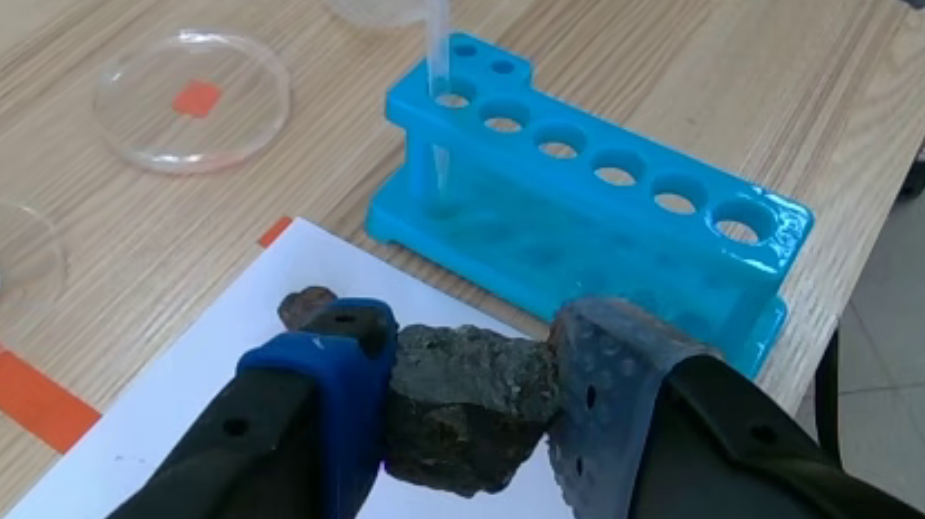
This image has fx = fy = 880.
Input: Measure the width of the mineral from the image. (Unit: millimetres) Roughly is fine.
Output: 25
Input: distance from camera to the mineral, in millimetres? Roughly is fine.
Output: 134
